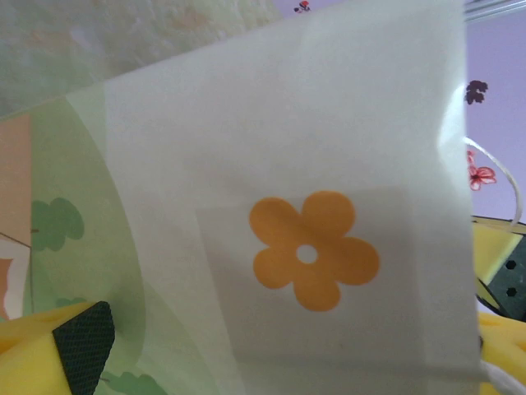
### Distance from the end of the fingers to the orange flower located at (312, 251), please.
3.7 centimetres in a straight line.

